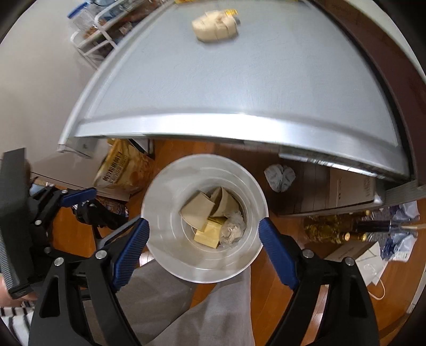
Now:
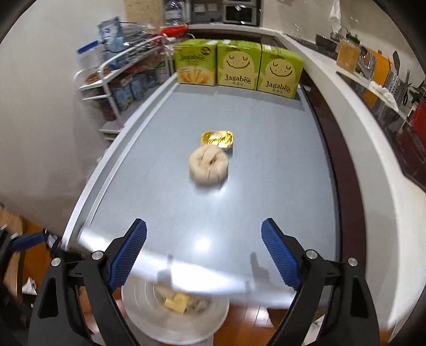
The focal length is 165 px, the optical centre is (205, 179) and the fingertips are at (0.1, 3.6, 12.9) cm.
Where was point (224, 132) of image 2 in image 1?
[228, 10]
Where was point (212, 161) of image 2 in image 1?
[218, 18]
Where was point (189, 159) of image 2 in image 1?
[192, 24]
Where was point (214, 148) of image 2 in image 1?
[217, 12]
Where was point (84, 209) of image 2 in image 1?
[83, 107]
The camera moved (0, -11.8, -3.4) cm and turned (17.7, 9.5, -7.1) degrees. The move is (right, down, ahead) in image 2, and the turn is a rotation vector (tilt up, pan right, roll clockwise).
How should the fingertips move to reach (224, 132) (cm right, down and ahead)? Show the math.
In image 1: (228, 10)
Lens distortion: too large to triangulate
Depth ~ 25.3 cm
Right of the camera ~ 3.1 cm
Down from the camera ~ -7.5 cm
Offset = (right, down, depth) - fingertips = (3.1, -7.5, 25.3) - (0.1, 3.6, 12.9) = (3.0, -11.1, 12.4) cm
Is that point where the fingertips would close? no
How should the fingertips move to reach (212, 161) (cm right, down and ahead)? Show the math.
In image 1: (218, 18)
Lens distortion: too large to triangulate
Depth ~ 21.7 cm
Right of the camera = (x - centre x) * depth / focal length = (212 - 205) * 21.7 / 165 = 0.9 cm
Down from the camera = (y - centre y) * depth / focal length = (161 - 179) * 21.7 / 165 = -2.4 cm
Offset = (right, down, depth) - fingertips = (0.9, -2.4, 21.7) - (0.1, 3.6, 12.9) = (0.8, -6.0, 8.8) cm
Is that point where the fingertips would close? no
